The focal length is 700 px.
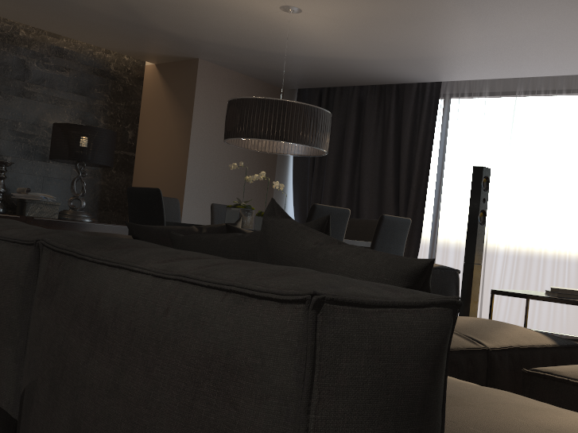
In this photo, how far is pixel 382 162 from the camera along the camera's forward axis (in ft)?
25.9

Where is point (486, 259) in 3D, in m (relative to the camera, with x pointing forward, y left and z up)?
(7.11, -2.06, -0.45)

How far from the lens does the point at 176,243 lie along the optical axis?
179 cm

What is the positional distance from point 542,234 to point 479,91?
1.69 m

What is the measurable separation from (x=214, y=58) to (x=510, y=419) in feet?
21.6

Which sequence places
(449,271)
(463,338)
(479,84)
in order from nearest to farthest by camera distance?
(463,338), (449,271), (479,84)

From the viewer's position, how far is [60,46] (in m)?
7.58

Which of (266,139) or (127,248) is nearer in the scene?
(127,248)

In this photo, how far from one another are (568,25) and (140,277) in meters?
4.61

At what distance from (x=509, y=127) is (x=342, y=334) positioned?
22.1ft

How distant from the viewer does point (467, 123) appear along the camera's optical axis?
24.4 ft

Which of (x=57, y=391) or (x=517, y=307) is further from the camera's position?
(x=517, y=307)

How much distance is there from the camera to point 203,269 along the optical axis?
1.15 m

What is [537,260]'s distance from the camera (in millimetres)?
6781

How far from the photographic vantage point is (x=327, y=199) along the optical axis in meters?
8.19

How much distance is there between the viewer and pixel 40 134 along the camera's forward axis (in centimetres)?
748

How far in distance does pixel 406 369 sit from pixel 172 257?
587 millimetres

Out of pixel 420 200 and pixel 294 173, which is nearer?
pixel 420 200

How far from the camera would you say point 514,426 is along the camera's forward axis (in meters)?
1.27

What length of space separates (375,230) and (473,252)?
1.04 meters

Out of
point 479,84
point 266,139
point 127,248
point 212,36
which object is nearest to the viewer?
point 127,248

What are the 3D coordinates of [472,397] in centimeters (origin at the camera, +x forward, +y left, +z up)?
(148, -40, -40)

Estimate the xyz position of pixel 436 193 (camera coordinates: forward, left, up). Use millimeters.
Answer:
(7566, -1623, 256)
